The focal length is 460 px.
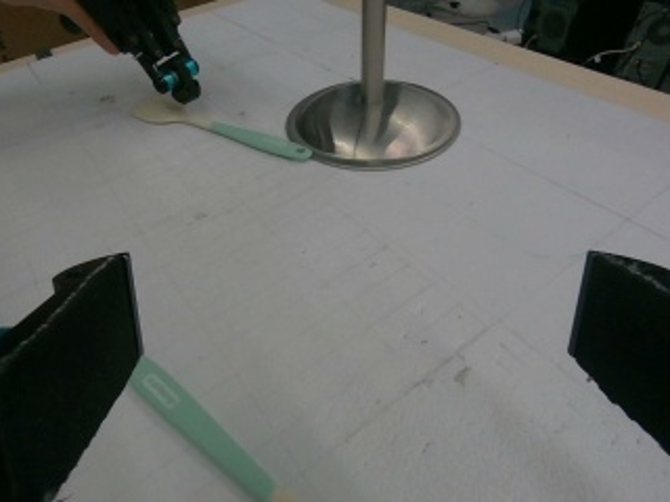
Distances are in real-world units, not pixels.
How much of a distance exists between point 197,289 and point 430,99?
0.267m

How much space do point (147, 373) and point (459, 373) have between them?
15.4 cm

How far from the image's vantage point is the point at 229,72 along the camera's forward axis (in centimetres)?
48.2

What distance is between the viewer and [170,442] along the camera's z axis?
0.663ft

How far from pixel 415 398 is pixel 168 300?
0.148m

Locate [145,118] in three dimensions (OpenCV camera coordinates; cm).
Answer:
(-17.9, -12.5, 41.7)

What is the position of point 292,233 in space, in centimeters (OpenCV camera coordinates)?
(-2.9, -1.2, 29.8)

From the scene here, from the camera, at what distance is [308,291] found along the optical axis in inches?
10.33

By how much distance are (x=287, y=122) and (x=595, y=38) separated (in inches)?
58.47

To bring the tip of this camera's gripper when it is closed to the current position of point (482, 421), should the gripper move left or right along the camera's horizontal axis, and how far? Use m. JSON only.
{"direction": "right", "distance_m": 0.064}

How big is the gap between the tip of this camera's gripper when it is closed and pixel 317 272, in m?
0.161

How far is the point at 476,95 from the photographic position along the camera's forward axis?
1.375 feet

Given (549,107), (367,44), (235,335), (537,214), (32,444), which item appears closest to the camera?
(32,444)

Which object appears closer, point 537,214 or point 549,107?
point 537,214

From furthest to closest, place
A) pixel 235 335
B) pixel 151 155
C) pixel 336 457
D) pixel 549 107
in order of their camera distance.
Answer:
pixel 549 107, pixel 151 155, pixel 235 335, pixel 336 457

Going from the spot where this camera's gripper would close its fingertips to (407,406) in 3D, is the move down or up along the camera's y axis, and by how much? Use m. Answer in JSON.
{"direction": "down", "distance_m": 0.066}

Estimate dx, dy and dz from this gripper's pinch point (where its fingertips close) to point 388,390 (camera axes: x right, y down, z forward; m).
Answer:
(0.023, 0.060, 0.105)

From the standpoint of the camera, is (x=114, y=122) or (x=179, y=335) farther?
(x=114, y=122)

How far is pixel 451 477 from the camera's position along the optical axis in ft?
0.624

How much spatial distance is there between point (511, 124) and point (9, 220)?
0.398 meters

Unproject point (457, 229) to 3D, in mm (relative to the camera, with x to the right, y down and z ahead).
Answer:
(77, -14, 296)

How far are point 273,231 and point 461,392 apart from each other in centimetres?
15.2

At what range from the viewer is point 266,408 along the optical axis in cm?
21.3

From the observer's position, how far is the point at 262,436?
0.668ft

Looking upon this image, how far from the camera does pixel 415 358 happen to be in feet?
0.754

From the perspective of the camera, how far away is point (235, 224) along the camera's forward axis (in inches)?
12.04

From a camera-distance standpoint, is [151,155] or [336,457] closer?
[336,457]
